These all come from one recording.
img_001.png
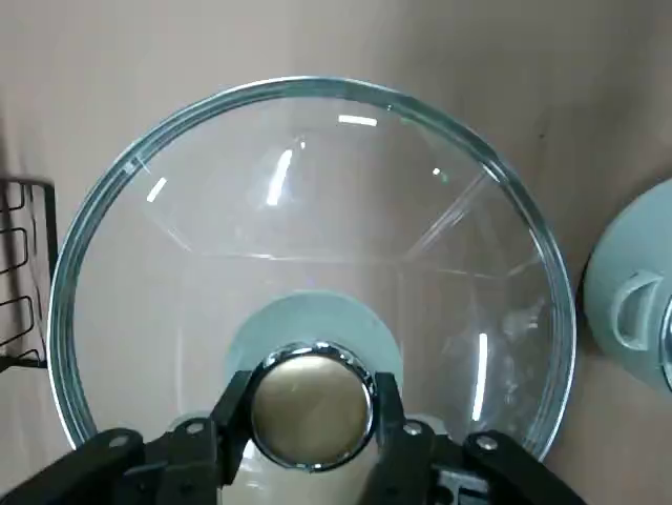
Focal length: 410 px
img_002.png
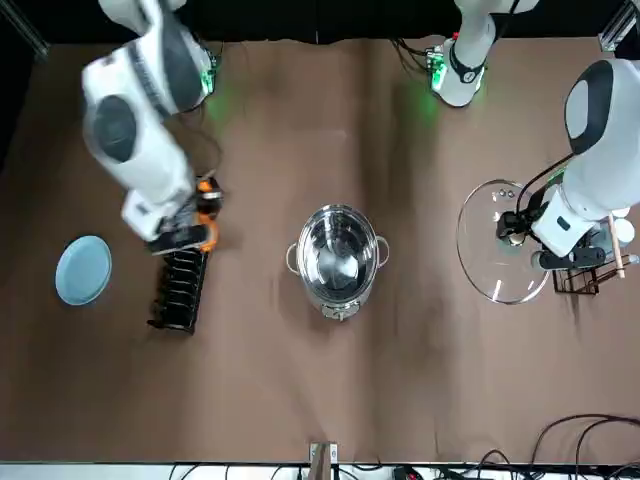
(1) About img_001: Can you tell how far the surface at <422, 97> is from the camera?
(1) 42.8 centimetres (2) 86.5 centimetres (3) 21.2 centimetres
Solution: (1) 42.8 centimetres
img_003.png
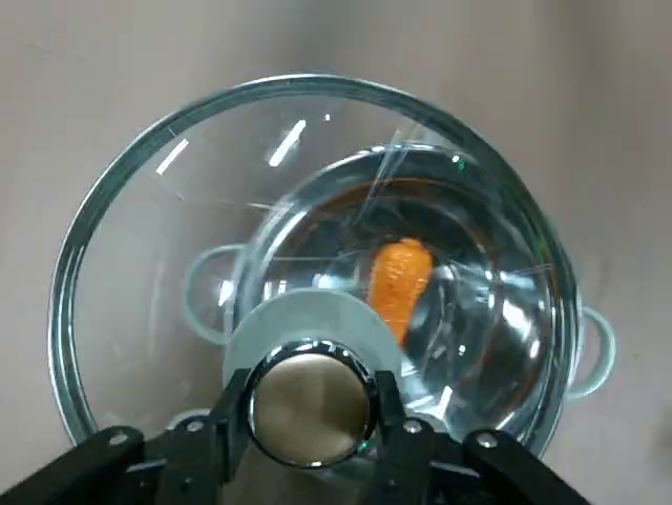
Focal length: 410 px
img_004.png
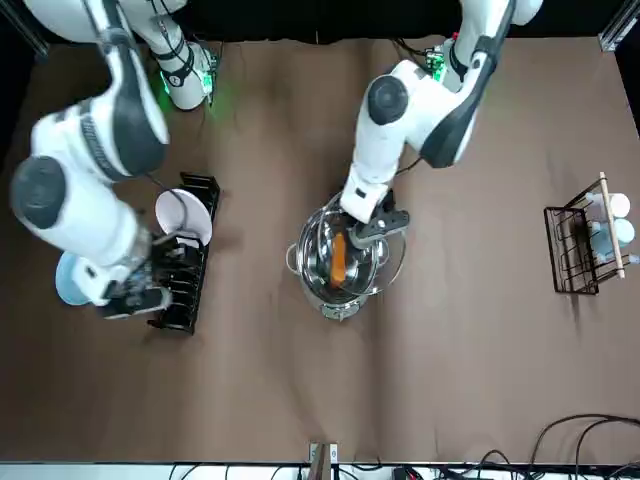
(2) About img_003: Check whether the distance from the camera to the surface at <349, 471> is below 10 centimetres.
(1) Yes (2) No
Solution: (2) No
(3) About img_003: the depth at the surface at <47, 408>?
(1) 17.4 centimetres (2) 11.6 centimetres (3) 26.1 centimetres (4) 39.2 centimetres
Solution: (4) 39.2 centimetres
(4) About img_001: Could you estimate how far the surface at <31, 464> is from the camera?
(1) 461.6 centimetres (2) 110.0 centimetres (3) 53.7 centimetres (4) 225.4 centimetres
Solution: (3) 53.7 centimetres
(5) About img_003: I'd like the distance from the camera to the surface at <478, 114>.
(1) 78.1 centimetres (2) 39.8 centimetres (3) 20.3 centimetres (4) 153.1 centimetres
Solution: (2) 39.8 centimetres
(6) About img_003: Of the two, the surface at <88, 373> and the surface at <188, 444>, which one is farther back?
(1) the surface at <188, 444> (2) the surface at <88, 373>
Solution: (2) the surface at <88, 373>
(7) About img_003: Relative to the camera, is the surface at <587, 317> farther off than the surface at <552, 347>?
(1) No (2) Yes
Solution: (2) Yes
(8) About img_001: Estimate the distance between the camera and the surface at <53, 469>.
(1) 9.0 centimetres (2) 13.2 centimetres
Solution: (1) 9.0 centimetres
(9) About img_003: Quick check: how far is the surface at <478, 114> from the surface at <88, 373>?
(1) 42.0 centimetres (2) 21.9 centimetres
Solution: (1) 42.0 centimetres
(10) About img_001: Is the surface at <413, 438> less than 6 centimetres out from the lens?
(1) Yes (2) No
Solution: (2) No
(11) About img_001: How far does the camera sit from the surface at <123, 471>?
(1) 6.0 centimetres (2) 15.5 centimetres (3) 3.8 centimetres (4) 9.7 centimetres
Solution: (4) 9.7 centimetres
